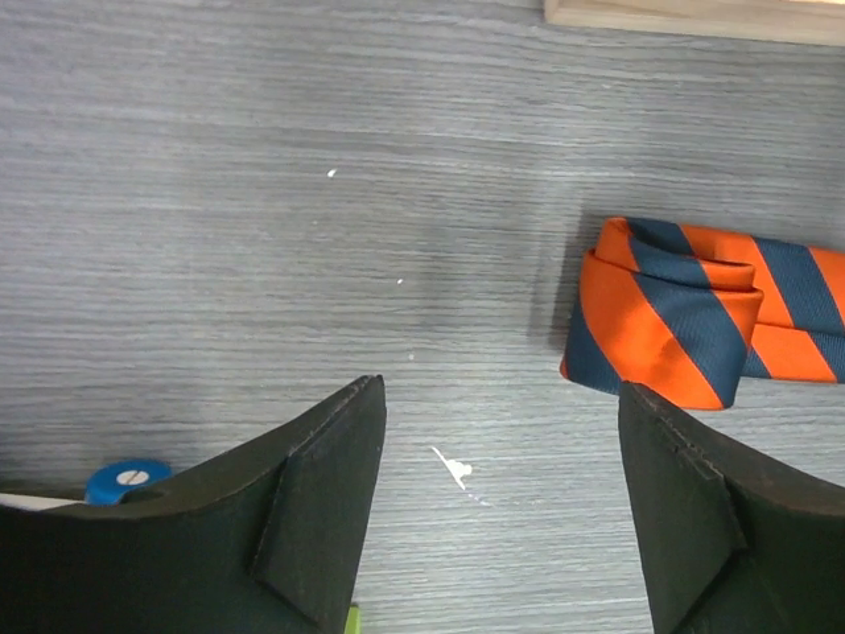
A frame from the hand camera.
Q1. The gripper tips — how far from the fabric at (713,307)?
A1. 8.2 centimeters

